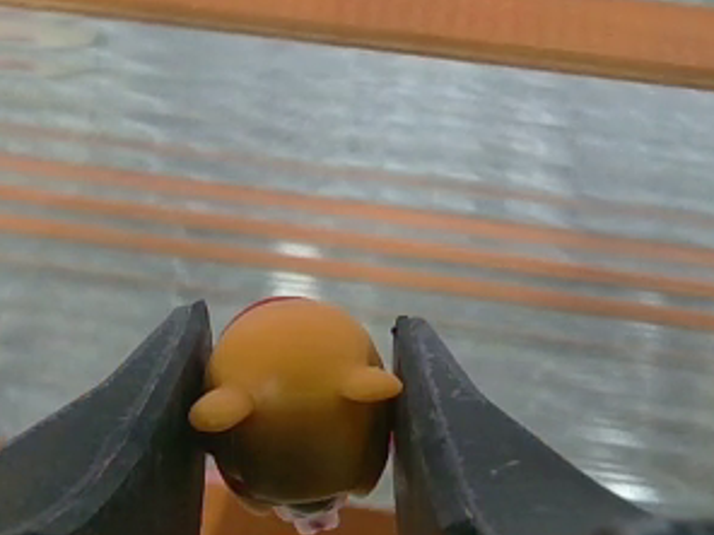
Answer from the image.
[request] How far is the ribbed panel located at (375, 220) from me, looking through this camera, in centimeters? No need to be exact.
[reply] The camera is 37 centimeters from the ribbed panel located at (375, 220).
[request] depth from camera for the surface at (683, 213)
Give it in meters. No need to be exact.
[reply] It's about 0.37 meters away.
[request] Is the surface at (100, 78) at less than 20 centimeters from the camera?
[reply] nope
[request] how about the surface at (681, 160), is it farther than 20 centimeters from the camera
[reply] yep
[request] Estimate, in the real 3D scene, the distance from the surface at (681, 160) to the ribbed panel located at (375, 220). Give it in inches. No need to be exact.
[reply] approx 5 inches
